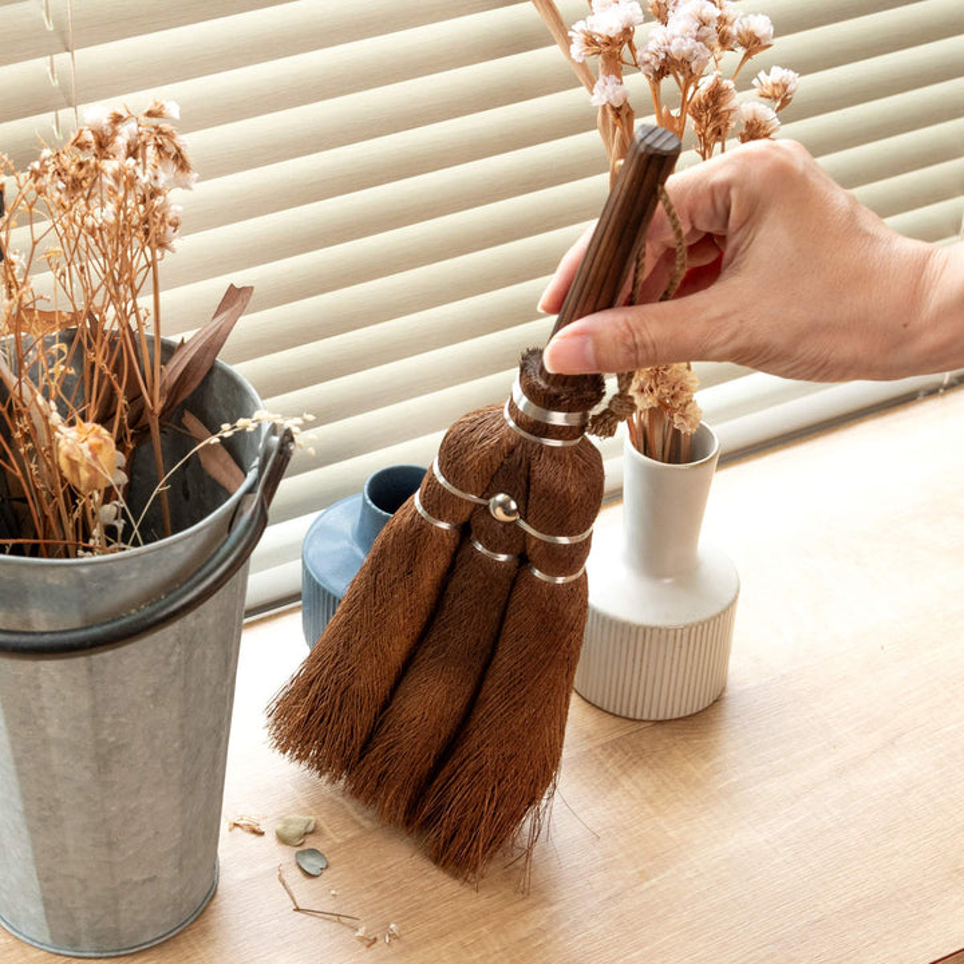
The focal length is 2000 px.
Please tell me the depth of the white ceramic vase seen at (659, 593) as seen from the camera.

Approx. 800 mm

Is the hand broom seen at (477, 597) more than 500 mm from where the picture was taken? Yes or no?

Yes

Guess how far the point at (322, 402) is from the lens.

Approx. 864 mm

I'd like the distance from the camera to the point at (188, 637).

Approx. 659 mm

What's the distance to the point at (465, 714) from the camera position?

Approx. 744 mm

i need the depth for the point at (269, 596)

Approx. 893 mm

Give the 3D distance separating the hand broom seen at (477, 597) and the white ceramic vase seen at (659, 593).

Approx. 101 mm

